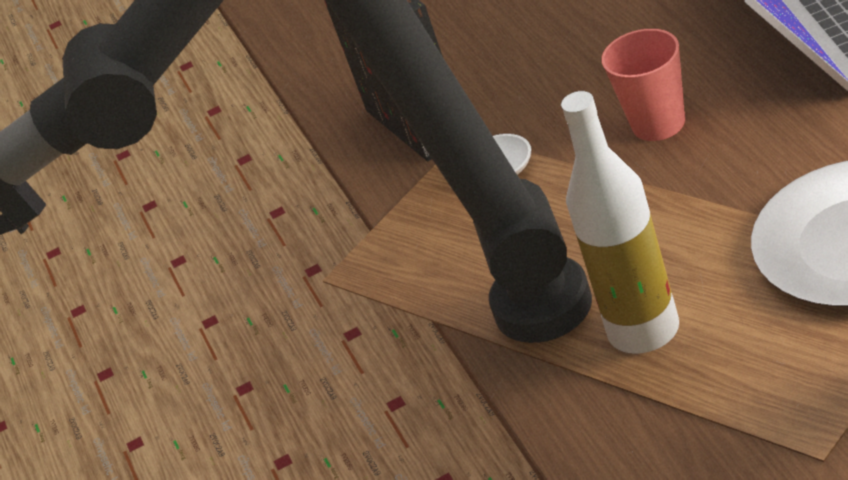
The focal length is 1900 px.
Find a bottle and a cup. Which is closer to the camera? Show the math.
Bottle: at (616, 237), depth: about 184.6 cm
Cup: at (647, 81), depth: about 213.2 cm
Depths: 184.6 < 213.2
Answer: bottle
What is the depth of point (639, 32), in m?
2.190
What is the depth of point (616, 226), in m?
1.837
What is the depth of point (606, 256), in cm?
186.3
